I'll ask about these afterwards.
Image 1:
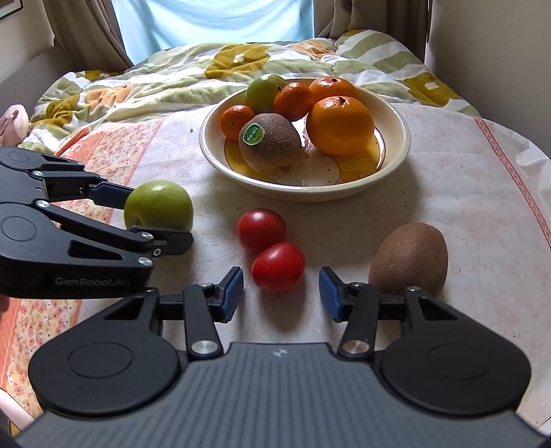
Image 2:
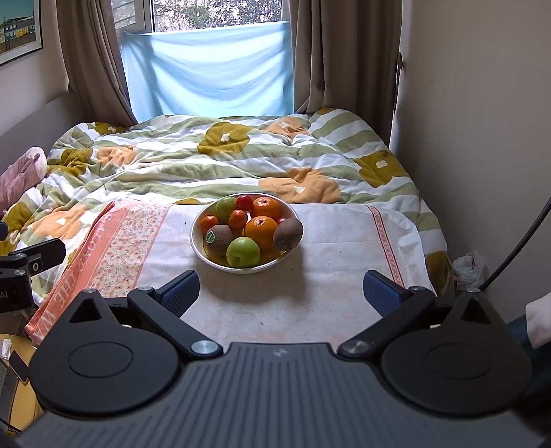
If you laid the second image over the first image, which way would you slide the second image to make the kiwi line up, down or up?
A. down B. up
B. up
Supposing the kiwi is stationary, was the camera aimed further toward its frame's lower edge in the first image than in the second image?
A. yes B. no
A. yes
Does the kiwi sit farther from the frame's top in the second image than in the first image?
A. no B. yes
B. yes
